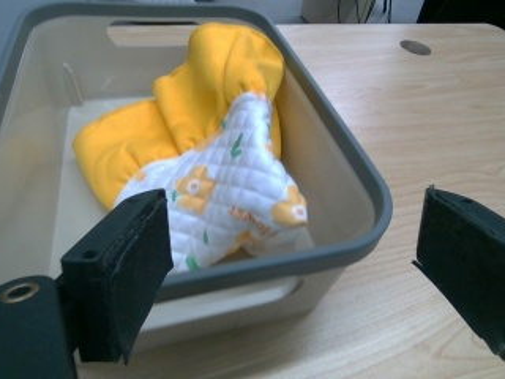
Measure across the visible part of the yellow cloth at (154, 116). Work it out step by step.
Physical size: about 16.3 cm
Edge pixels: (81, 166), (268, 41)
Size in pixels = sqrt((268 - 81)^2 + (166 - 41)^2) = 225 px
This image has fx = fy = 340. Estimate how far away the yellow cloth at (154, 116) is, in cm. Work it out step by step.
Depth = focal length * physical size / size in pixels = 340 * 16.3 / 225 = 24.6 cm
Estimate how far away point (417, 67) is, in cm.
47.5
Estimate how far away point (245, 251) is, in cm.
24.0
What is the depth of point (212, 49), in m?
0.232
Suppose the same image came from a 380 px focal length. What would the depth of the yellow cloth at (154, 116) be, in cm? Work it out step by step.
Depth = focal length * physical size / size in pixels = 380 * 16.3 / 225 = 27.5 cm
